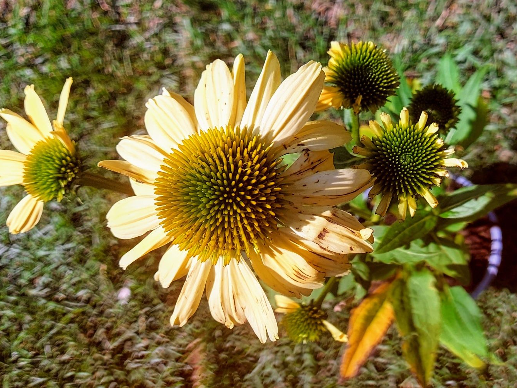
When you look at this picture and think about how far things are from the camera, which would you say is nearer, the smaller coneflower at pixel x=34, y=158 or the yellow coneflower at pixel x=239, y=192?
The yellow coneflower
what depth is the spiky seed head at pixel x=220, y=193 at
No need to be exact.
Approx. 19 centimetres
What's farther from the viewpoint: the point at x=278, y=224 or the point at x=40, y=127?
The point at x=40, y=127
